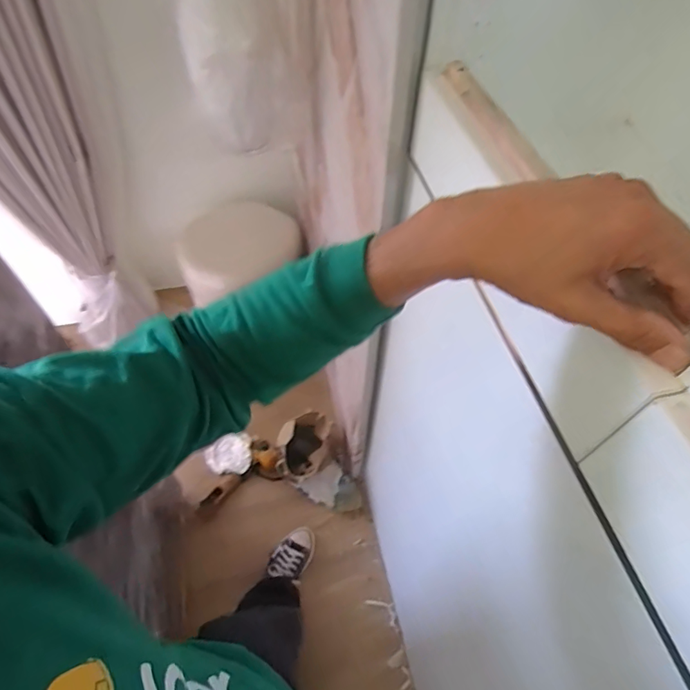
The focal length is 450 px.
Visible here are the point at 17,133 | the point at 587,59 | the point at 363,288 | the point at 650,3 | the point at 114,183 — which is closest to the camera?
the point at 363,288

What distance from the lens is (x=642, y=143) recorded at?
0.622 metres

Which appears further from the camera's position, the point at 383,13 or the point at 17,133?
the point at 17,133

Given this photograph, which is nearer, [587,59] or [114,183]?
[587,59]

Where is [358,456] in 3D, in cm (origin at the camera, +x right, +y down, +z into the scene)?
(4.4, 35.4, 141.2)

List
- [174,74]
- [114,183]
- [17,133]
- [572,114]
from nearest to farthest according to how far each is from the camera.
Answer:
[572,114] → [174,74] → [17,133] → [114,183]

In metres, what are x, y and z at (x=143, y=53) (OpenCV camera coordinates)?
(-0.458, -0.661, 1.012)

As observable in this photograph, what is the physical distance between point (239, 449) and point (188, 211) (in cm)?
89.8

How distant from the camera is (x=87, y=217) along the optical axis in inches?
64.51

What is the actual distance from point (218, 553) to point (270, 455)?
0.326 m

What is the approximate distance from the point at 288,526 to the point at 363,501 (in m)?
0.257

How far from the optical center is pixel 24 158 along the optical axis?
4.593ft

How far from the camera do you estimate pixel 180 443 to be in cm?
32.9

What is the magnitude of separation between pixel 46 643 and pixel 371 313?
0.842 feet

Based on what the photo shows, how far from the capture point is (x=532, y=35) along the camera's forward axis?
1.644 feet

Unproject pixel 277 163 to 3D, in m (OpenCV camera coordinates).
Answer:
(-0.225, -0.603, 1.479)

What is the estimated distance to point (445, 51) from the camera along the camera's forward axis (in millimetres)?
490

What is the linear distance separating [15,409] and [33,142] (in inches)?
59.00

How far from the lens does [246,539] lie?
139.2 centimetres

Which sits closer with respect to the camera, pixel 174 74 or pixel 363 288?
pixel 363 288

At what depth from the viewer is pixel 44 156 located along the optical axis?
1.394m

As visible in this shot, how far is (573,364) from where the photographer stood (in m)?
0.326

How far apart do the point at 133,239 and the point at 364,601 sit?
1.536m
